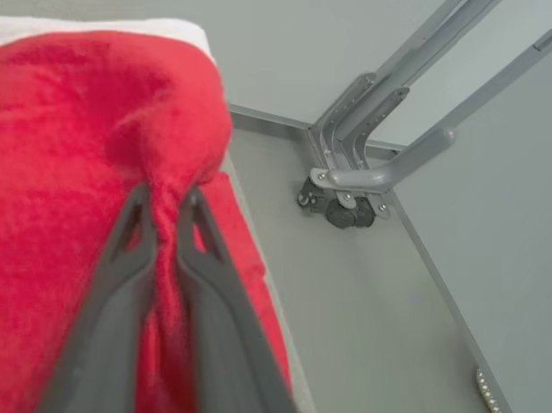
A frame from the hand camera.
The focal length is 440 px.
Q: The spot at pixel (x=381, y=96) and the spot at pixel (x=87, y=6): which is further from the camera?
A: The spot at pixel (x=381, y=96)
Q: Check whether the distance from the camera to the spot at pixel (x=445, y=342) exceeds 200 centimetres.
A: No
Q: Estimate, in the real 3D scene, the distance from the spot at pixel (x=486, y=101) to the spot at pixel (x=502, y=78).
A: 4.6 centimetres
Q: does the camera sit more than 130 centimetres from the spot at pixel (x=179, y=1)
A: No
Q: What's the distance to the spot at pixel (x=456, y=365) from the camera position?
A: 84.4 centimetres
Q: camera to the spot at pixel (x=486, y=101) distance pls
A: 88.3 centimetres
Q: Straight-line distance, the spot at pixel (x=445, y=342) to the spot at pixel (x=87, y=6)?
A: 80.6 centimetres
